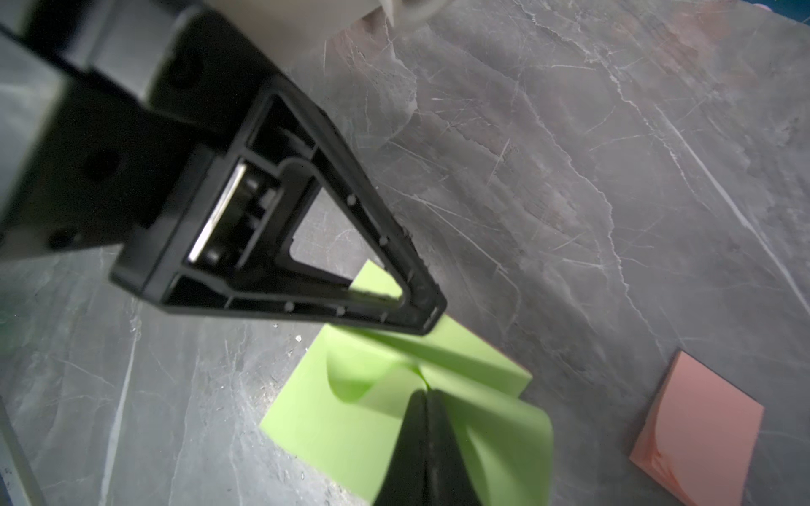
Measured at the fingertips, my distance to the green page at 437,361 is 1.6 cm.
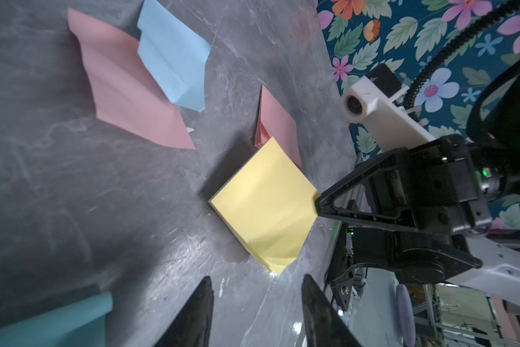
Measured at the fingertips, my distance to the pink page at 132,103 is 11.1 cm.
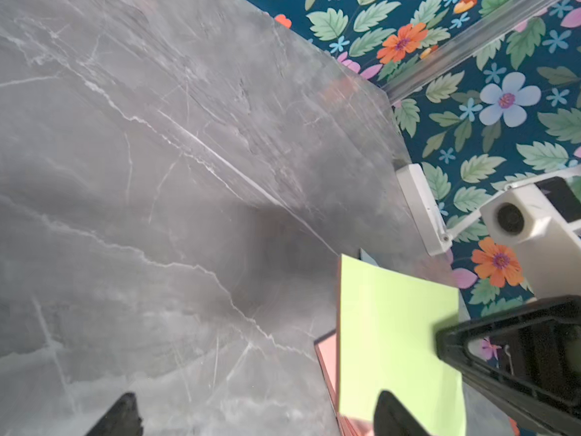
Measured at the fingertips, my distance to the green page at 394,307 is 10.7 cm.
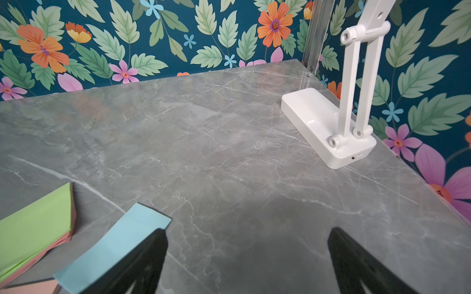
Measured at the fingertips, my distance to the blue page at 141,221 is 14.2 cm.
